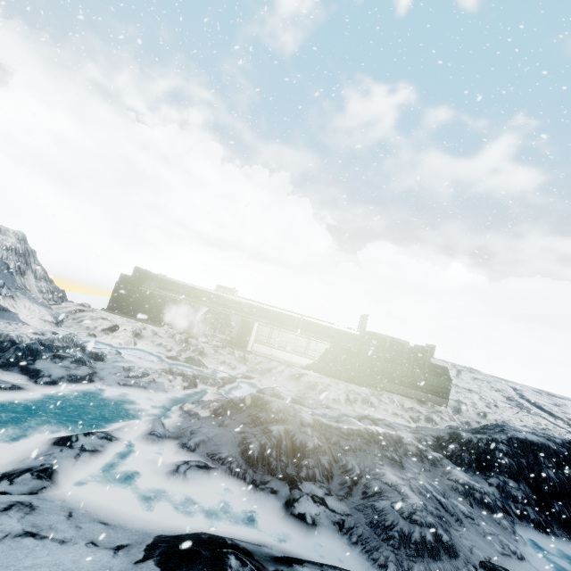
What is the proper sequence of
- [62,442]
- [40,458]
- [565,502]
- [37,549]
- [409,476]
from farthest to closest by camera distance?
[565,502] > [409,476] > [62,442] > [40,458] > [37,549]

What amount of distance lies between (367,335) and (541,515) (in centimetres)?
1886

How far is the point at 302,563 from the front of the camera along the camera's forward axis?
5148 mm

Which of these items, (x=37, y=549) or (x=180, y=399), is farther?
(x=180, y=399)

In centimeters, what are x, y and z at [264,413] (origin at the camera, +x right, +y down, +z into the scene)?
(-79, 482, 1076)

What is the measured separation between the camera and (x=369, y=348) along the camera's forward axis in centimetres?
2586

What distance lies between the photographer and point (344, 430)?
10.7 m

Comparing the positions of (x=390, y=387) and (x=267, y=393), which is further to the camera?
(x=390, y=387)

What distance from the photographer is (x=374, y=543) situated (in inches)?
267

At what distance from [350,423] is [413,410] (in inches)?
516

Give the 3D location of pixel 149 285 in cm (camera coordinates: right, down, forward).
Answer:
(-1337, -4, 2806)

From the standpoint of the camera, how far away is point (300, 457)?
8.96 metres

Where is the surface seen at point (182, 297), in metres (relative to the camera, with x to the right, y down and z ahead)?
(-9.94, 1.16, 27.55)

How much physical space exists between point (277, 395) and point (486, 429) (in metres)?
15.2

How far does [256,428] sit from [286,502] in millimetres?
2855

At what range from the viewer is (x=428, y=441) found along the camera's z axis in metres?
13.7

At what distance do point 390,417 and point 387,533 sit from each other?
14.6 metres

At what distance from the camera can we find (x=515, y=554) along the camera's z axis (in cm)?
817

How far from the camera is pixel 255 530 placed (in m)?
6.70

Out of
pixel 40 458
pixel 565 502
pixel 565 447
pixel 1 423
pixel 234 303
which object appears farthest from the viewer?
pixel 234 303

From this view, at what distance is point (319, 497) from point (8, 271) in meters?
25.6

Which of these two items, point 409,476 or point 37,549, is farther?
point 409,476

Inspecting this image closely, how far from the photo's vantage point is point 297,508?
24.2 feet
